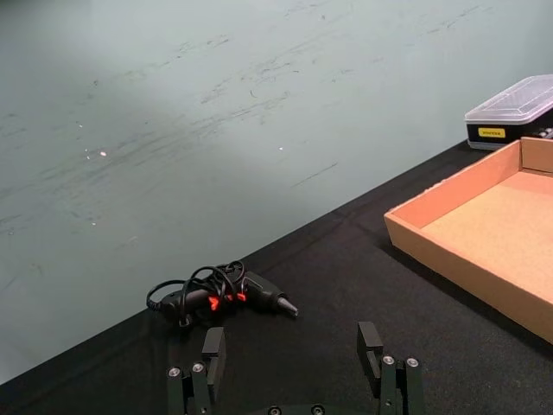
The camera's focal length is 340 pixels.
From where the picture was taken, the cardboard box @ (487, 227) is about 0.337 m away.
